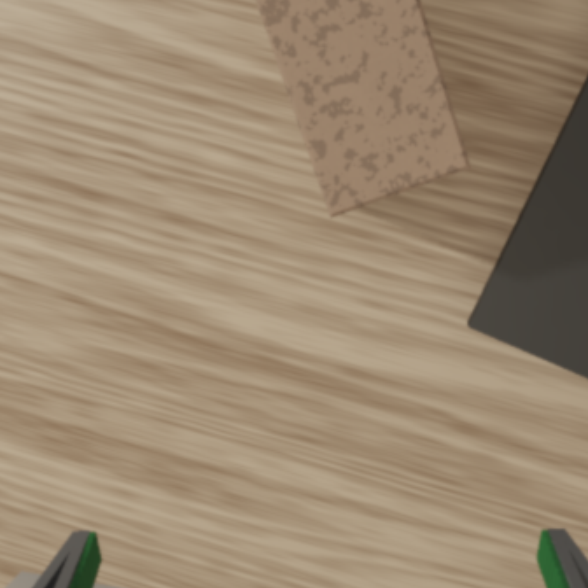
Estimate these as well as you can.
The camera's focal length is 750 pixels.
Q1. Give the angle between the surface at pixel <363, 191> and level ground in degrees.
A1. 1°.

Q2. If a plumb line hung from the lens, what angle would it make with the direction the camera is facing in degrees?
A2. 14°.

